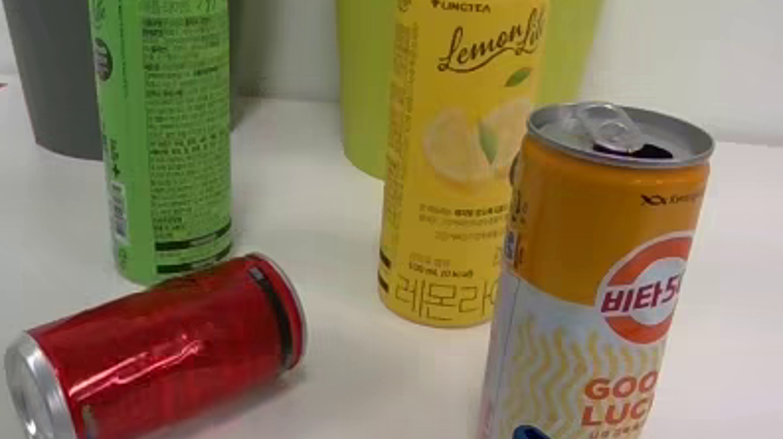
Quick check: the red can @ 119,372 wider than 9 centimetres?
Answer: no
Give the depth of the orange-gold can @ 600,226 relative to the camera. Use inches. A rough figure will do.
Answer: It's 8 inches away.
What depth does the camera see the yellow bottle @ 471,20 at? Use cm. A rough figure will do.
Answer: I'd estimate 30 centimetres.
